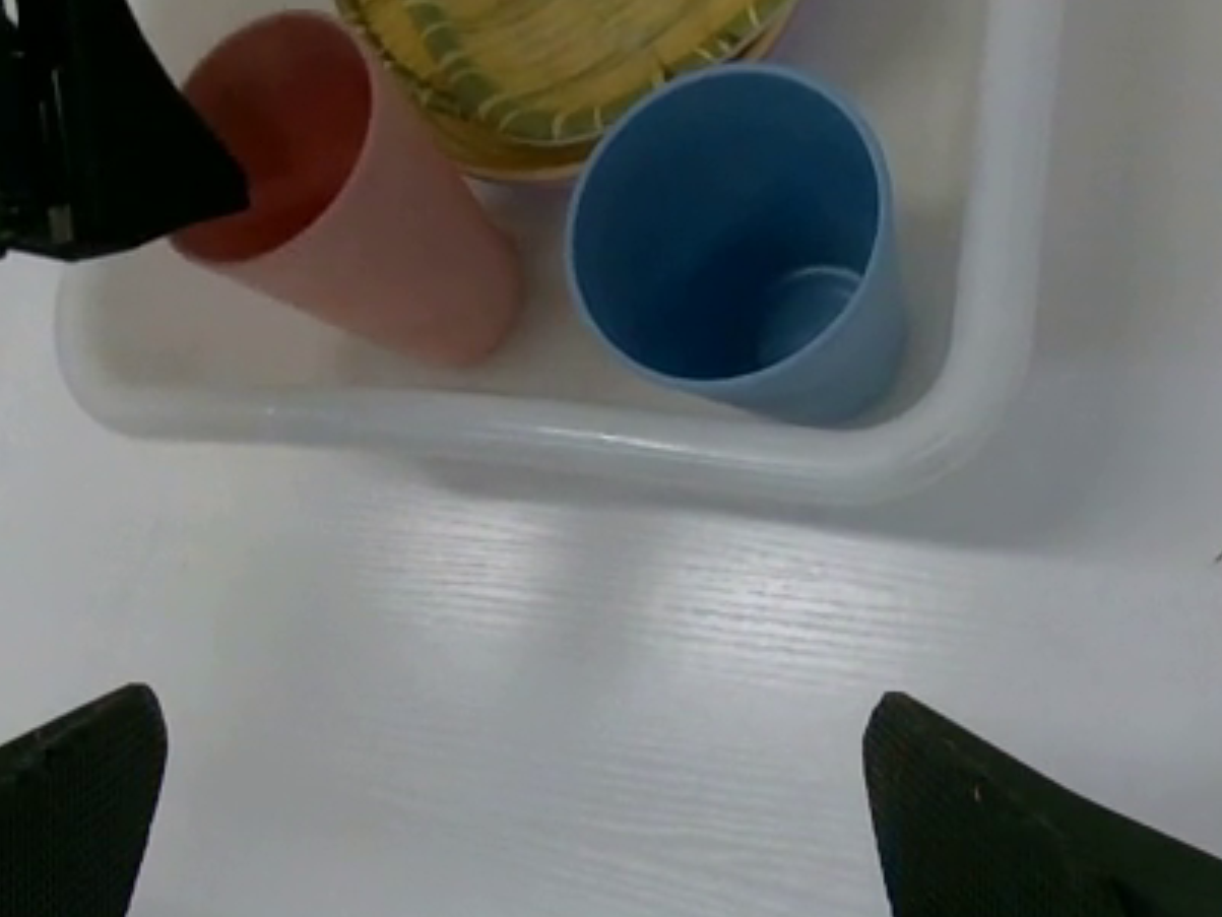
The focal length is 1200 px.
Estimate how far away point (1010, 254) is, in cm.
28.8
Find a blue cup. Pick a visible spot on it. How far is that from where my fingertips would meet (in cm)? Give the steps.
Where the fingertips would meet: at (510, 714), depth: about 14.9 cm
Blue cup: at (729, 233), depth: about 39.0 cm
Forward = object depth - fingertip depth = 39.0 - 14.9 = 24.1 cm
Right of the fingertips: about 6.2 cm
Down from the fingertips: about -12.6 cm
Distance = sqrt(forward^2 + right^2 + down^2) = sqrt(24.1^2 + 6.2^2 + (-12.6)^2) = 27.9 cm
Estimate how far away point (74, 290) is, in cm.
40.7
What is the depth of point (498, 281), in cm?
44.8
